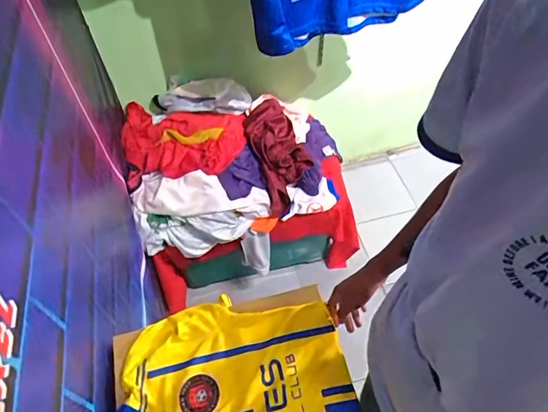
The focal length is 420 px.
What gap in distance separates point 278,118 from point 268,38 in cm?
38.6

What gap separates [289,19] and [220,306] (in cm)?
64.5

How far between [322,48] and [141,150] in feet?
2.402

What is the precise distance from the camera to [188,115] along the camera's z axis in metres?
1.347

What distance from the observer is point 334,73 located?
5.335 ft

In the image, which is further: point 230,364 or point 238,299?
point 238,299

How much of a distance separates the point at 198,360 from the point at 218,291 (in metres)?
0.913

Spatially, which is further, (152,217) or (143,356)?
(152,217)

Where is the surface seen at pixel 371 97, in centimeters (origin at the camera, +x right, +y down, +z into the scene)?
(40.9, -45.5, 177.6)

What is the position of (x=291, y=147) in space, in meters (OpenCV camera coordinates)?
(0.057, -0.184, 1.339)

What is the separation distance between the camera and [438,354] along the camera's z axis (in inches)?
14.68

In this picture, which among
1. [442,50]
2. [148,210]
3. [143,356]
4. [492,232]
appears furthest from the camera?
[442,50]

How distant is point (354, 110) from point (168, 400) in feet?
4.587

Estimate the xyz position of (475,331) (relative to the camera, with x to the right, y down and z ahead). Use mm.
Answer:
(161, 100, 338)

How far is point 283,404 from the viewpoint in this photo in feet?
2.304

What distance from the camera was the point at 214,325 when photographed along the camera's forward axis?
772 millimetres

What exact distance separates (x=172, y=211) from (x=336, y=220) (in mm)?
530

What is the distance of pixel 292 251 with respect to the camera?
156.5 centimetres

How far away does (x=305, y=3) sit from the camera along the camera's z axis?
38.37 inches

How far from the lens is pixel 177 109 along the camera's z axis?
1.384 metres

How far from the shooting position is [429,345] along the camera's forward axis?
38.5 cm

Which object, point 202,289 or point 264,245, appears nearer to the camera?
point 264,245

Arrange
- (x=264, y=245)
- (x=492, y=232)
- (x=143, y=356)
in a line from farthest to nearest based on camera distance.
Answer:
(x=264, y=245), (x=143, y=356), (x=492, y=232)
